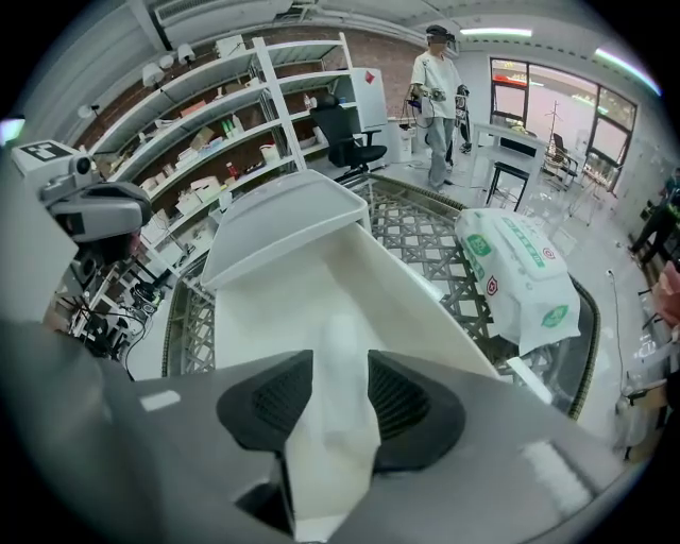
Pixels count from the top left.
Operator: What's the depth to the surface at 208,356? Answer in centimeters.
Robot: 18.7 centimeters.
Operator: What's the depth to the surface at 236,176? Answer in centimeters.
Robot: 147.5 centimeters.
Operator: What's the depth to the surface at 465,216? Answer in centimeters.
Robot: 17.6 centimeters.
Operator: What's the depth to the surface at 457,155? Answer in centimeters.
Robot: 239.9 centimeters.
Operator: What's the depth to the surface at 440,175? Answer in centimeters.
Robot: 144.1 centimeters.
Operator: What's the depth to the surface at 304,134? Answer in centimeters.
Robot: 179.9 centimeters.
